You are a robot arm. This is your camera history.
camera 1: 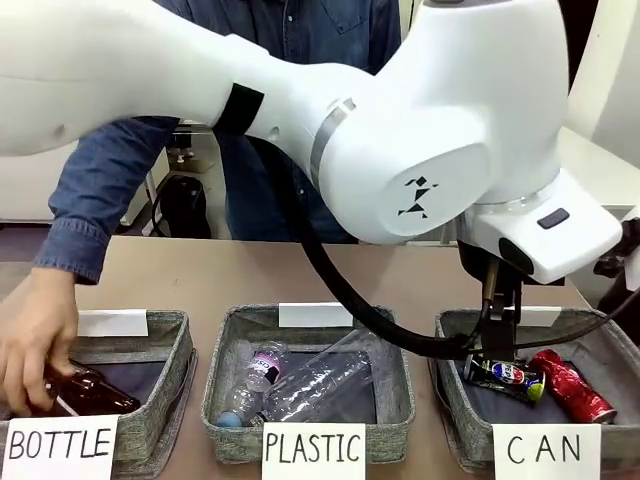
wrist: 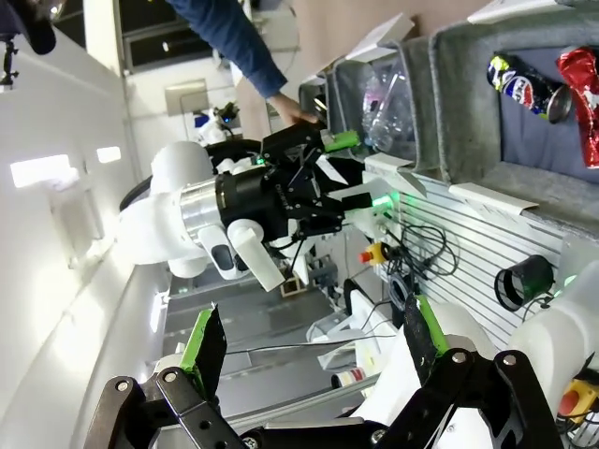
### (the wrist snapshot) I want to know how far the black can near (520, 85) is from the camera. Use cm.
~32.1 cm

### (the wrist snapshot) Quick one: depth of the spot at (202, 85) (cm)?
~523.9 cm

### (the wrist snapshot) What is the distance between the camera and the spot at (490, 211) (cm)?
~67.3 cm

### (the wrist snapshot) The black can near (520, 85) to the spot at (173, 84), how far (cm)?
~579.8 cm

